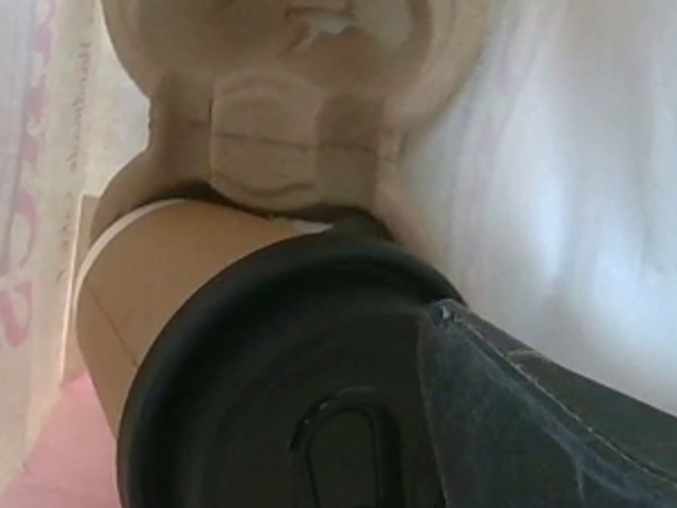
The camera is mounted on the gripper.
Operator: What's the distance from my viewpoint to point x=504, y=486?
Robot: 12 cm.
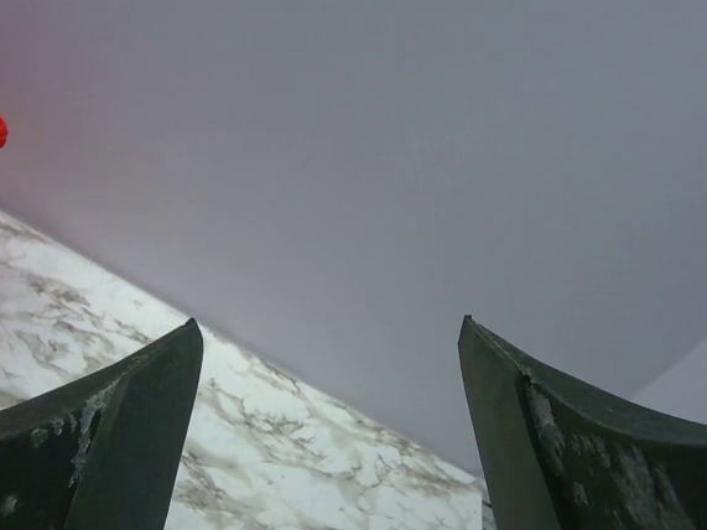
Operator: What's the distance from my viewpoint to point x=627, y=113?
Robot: 51 cm.
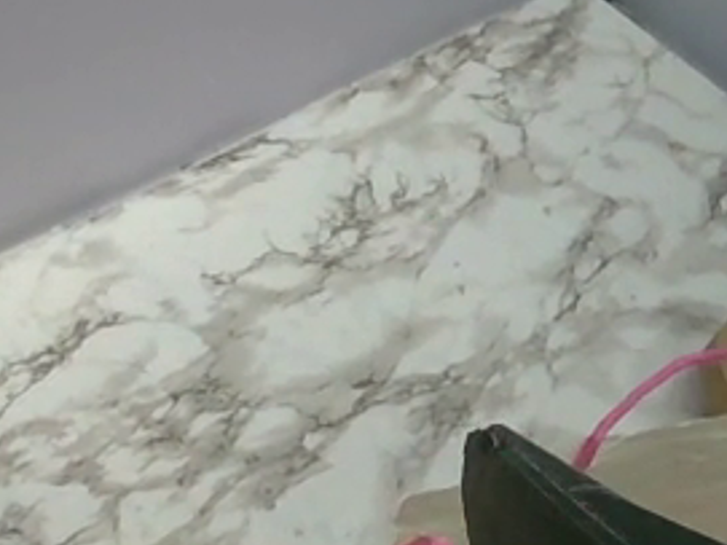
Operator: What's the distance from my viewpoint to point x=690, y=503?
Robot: 41 cm.
